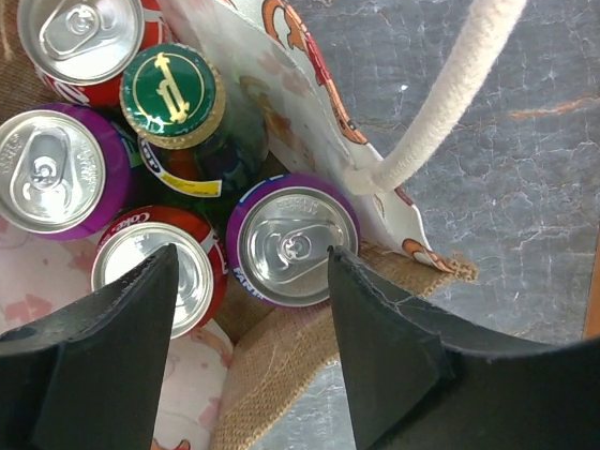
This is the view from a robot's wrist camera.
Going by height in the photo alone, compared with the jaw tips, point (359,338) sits lower.
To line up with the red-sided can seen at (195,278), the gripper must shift left.
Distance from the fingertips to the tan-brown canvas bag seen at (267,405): 6 cm.
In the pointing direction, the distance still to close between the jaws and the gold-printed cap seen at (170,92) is 1 cm.
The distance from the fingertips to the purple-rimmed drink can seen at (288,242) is 4 cm.
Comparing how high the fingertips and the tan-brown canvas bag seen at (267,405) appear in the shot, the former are higher.
